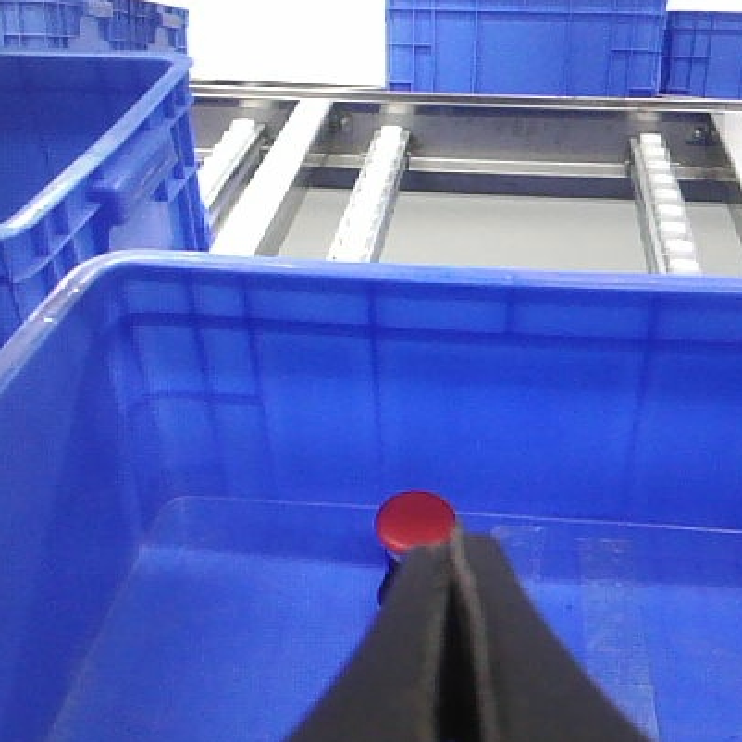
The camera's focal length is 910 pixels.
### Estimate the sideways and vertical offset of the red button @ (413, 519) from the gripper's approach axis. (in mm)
15 to the left / 151 down

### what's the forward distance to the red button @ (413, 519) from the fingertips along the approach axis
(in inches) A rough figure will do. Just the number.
11

